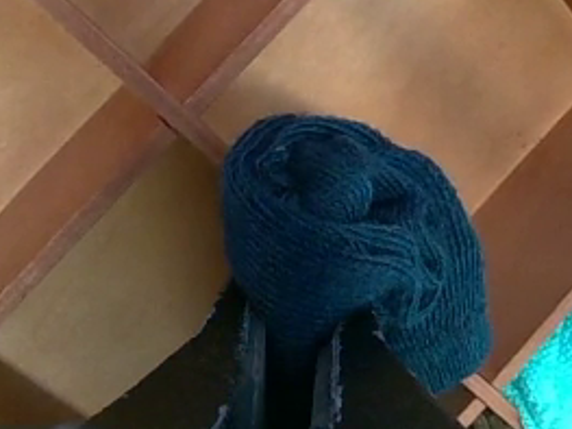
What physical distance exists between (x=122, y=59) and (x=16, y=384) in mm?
89

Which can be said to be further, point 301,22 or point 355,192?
point 301,22

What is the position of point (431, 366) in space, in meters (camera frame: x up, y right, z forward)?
(-0.026, 0.025, 0.145)

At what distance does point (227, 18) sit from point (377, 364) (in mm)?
78

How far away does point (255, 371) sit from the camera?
0.327 feet

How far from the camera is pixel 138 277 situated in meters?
0.190

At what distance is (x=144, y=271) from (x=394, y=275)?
0.078 metres

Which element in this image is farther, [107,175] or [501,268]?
[501,268]

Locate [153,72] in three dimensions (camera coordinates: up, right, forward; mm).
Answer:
(27, -25, 163)

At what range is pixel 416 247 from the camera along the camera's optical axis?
0.134 meters

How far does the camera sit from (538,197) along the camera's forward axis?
0.637 feet

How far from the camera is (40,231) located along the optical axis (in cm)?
14.8

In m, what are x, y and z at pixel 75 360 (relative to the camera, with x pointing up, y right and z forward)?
(-0.032, -0.046, 0.191)

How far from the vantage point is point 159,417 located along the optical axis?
0.084 metres

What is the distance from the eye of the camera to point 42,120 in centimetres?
17.3

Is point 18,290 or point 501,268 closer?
point 18,290

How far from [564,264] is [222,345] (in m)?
0.097

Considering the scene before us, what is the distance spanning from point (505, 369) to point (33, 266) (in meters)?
0.093

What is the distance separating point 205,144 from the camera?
0.138m

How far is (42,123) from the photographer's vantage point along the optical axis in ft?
0.569

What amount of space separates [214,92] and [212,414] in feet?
0.217
